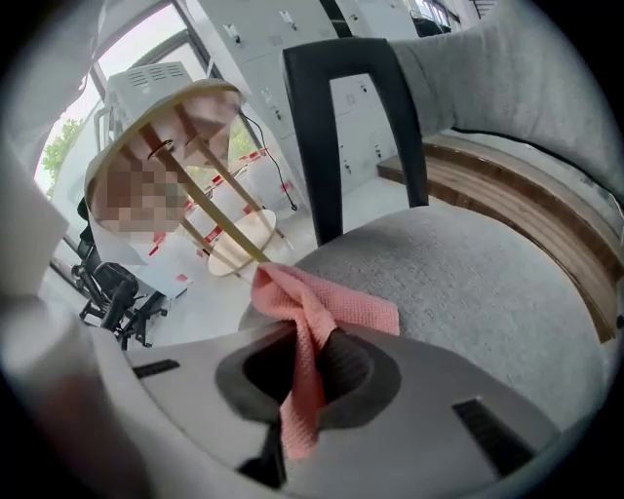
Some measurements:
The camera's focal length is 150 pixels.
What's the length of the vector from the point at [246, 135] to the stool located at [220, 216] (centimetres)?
117.6
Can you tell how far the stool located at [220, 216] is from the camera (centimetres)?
38.4
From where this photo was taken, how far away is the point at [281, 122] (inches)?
23.6
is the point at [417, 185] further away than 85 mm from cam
Yes.
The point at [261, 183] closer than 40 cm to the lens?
No.
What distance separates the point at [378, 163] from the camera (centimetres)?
95.6
